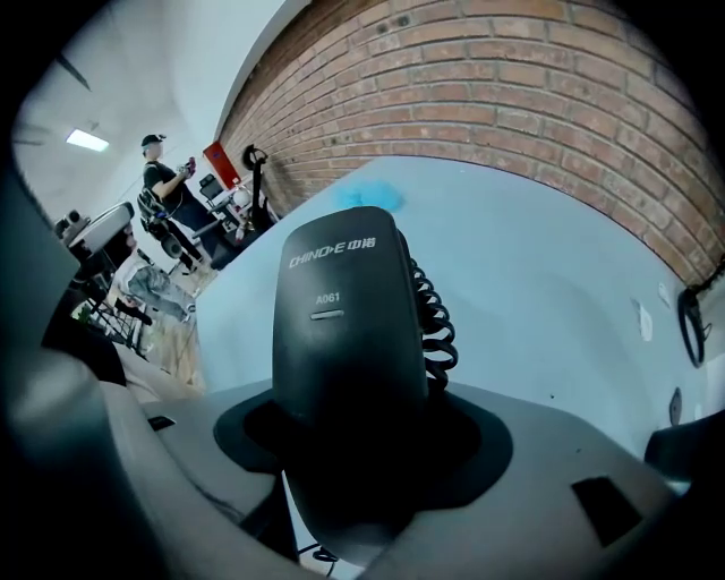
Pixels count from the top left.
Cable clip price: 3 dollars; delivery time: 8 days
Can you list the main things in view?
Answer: A black telephone with a coiled cord, a pale surface, a brick wall, a ceiling light and people in the background.
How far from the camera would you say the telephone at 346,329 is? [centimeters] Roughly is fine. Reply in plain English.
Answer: 8 cm from the camera.
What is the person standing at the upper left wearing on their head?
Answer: Cap
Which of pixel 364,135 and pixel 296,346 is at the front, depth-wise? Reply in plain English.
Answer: Pixel 296,346 is the nearer one.
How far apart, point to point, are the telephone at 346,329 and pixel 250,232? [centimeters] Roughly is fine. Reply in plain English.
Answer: Looks like 161 cm.
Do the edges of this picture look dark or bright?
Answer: Mostly dark
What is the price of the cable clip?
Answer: 3 dollars
